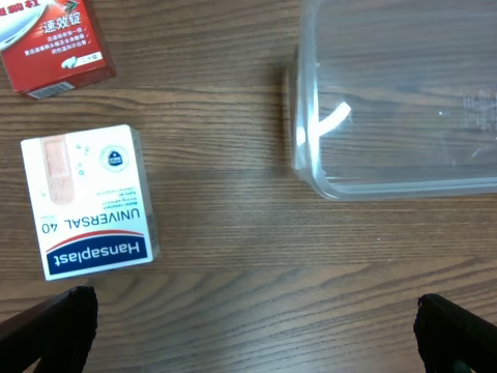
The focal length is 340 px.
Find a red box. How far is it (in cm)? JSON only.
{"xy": [45, 30], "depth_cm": 25.2}
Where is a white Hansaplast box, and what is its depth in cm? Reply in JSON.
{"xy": [84, 165], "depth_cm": 25.2}
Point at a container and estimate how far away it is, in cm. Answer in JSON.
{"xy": [427, 94], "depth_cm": 31.5}
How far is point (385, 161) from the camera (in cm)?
31.3
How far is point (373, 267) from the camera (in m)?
0.31
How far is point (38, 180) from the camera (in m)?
0.25
